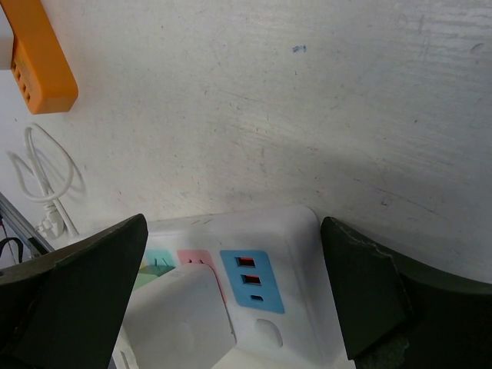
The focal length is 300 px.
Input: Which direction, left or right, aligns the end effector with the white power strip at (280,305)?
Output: right
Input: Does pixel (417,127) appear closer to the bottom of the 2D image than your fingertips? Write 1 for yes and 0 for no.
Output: 0
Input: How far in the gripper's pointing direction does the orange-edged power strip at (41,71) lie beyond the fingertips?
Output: 0.16 m
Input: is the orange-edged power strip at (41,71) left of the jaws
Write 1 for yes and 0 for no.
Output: 1
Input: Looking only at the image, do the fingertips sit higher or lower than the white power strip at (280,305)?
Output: higher
